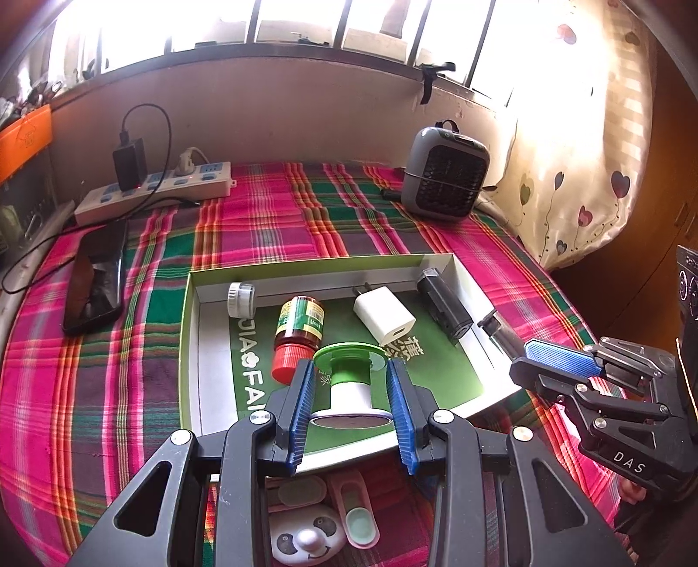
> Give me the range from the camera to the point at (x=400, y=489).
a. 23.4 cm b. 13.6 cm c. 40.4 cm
b
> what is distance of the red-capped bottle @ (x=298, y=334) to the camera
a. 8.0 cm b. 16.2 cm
b
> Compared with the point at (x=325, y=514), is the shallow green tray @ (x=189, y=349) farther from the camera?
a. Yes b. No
a
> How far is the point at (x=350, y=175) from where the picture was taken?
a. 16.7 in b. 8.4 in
a
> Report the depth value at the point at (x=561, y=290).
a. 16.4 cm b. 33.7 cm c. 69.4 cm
b
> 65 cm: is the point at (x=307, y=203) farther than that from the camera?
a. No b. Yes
a
